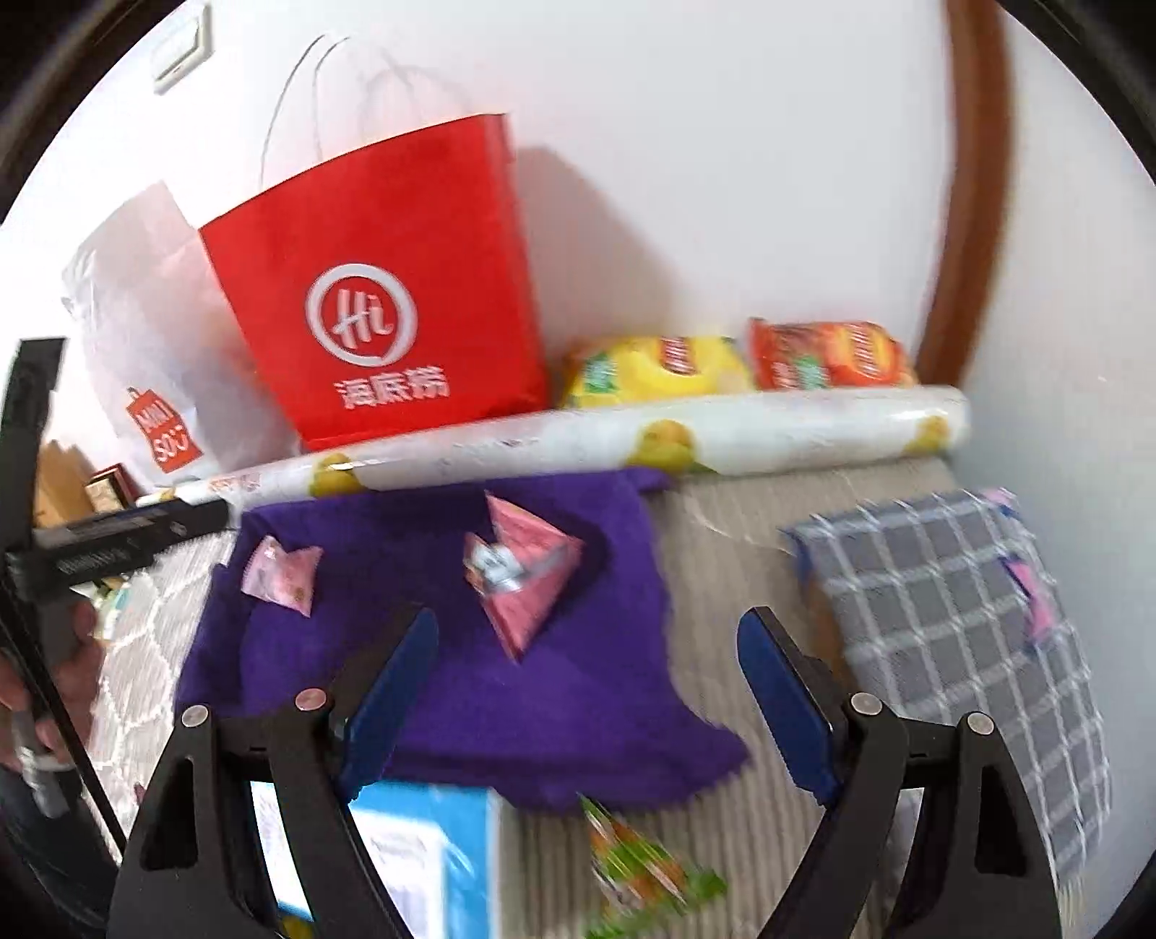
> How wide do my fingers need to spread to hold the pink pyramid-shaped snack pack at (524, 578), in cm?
~5.9 centimeters.
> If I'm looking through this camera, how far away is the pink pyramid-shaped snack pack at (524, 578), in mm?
~237 millimeters.
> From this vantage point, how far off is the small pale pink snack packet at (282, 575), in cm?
~27.5 centimeters.
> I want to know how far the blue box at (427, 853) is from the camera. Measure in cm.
~12.9 centimeters.
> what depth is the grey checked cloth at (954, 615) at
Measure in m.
~0.202 meters.
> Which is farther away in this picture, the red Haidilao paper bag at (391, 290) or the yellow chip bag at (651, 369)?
The yellow chip bag.
